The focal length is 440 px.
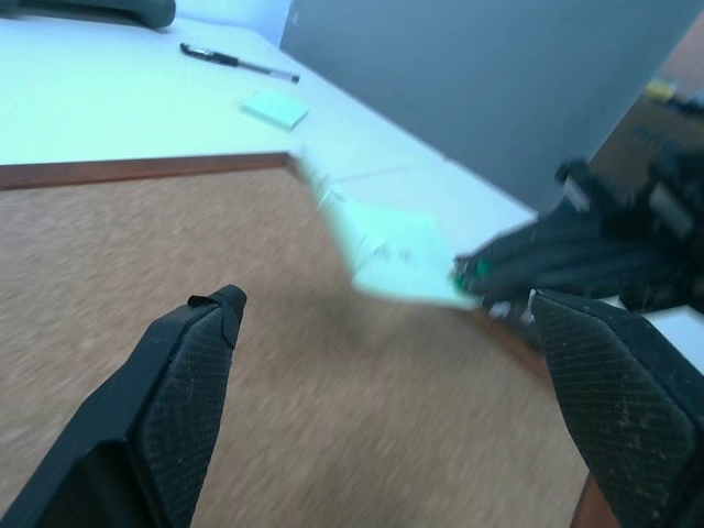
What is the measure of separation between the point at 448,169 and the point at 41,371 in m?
0.49

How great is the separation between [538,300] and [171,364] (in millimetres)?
80

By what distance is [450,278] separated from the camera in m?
0.17

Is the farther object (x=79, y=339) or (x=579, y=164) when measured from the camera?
(x=579, y=164)

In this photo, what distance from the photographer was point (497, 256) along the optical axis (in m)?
0.15

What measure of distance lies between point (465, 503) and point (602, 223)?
0.381 ft

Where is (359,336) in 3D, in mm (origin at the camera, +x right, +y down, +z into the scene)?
(3, 34, 213)

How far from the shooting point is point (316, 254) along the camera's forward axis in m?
0.25

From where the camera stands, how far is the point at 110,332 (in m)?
0.16

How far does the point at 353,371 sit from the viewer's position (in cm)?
19.3

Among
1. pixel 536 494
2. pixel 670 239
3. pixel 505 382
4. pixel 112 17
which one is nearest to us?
pixel 670 239

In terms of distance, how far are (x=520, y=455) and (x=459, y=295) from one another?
0.09m

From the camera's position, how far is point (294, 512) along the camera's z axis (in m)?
0.14

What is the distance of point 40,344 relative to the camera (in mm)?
144

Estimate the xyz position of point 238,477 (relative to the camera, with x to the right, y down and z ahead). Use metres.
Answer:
(-0.037, 0.068, 0.137)

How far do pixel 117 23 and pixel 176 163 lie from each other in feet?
1.10

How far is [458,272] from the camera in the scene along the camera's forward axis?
153 mm

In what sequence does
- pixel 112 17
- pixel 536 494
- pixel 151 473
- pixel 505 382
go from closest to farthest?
pixel 151 473 < pixel 536 494 < pixel 505 382 < pixel 112 17

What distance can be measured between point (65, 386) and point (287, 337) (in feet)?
0.28

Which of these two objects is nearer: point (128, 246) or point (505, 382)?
point (128, 246)

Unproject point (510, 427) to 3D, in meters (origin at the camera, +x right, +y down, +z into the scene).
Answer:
(0.075, 0.077, 0.205)

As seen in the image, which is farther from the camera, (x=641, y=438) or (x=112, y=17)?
(x=112, y=17)

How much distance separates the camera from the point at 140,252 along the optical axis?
0.648ft
